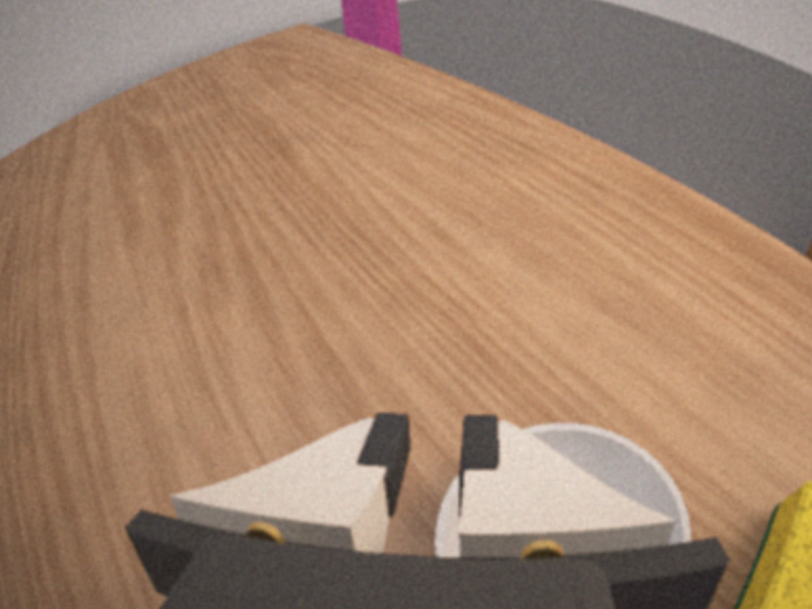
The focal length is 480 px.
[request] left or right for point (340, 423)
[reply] left
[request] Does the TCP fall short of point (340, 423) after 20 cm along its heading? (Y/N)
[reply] N
